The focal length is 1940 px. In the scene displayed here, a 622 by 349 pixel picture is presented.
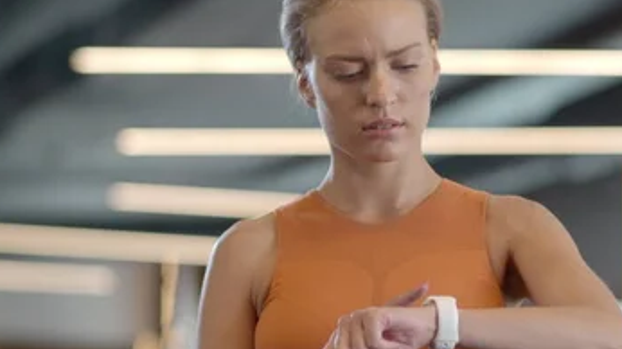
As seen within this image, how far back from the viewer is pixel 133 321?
16.1 metres

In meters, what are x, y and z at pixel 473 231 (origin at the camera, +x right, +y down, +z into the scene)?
(0.12, 0.04, 1.43)

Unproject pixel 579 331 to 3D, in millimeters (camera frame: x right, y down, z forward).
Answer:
(188, 110, 1349)

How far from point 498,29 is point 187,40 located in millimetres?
1331

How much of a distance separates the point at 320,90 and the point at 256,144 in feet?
29.9

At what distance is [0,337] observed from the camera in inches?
622

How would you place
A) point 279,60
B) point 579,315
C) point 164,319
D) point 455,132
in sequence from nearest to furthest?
point 579,315
point 279,60
point 455,132
point 164,319

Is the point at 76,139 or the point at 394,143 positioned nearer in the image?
the point at 394,143

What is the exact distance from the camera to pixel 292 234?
4.79 feet

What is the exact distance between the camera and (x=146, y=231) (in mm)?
14302

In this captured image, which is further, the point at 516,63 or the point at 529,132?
the point at 529,132

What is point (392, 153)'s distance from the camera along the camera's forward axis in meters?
1.43

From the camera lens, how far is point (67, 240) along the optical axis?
14.3 m

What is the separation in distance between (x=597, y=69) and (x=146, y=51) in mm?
2088

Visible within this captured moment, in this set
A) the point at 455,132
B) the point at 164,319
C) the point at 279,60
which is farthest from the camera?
the point at 164,319

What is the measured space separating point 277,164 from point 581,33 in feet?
11.0

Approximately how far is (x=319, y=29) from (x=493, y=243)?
0.20 meters

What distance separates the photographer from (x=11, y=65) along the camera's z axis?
9.25 meters

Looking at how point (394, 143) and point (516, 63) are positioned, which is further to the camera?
point (516, 63)

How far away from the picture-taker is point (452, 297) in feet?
4.34

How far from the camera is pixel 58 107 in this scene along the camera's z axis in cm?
990

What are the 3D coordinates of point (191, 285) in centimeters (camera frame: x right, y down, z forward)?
(-93, 86, 1514)

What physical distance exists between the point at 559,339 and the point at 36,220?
12.5 metres
